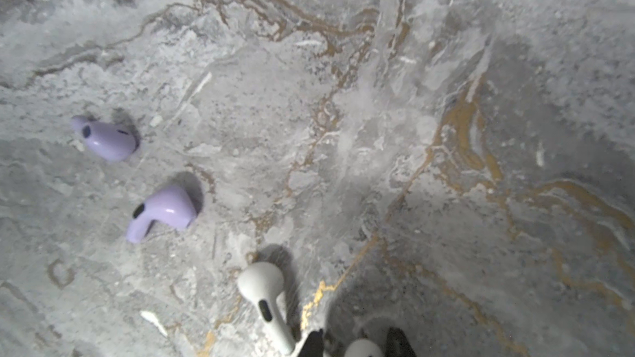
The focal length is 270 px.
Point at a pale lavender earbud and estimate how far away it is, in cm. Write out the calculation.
Location: (167, 206)
Edge pixels: (126, 232), (190, 200)
Size in pixels = sqrt((190 - 126)**2 + (232 - 200)**2) = 72 px
Physical size ~ 2.8 cm
Depth = focal length * physical size / size in pixels = 270 * 2.8 / 72 = 10.5 cm
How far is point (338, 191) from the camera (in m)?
0.102
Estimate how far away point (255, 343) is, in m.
0.106
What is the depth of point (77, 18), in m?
0.124
